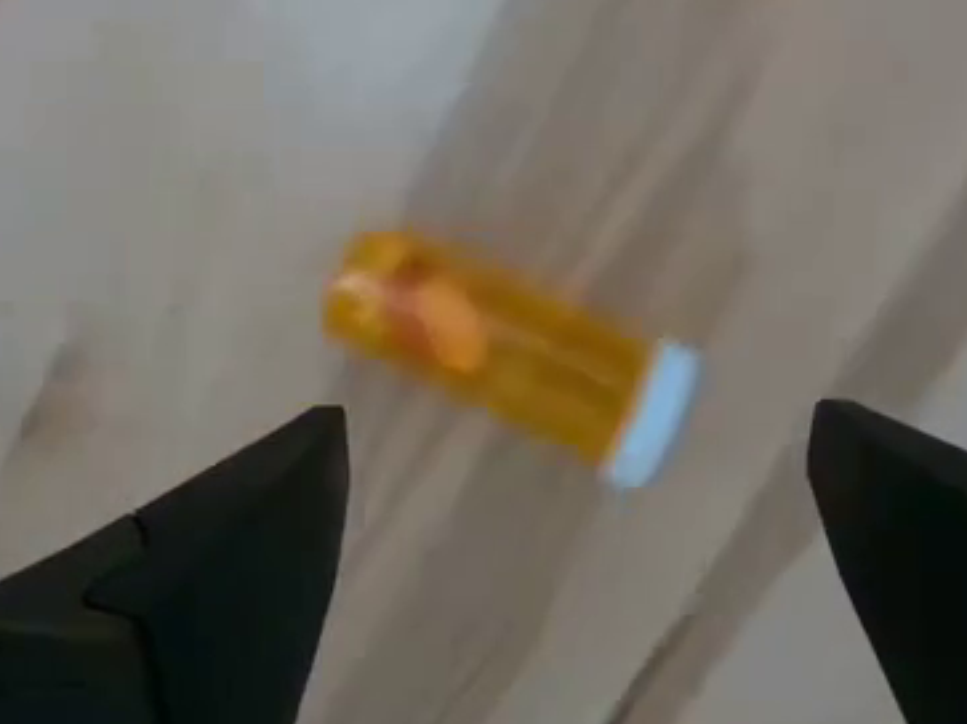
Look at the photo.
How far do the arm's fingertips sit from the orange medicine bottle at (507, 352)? approx. 0.046 m
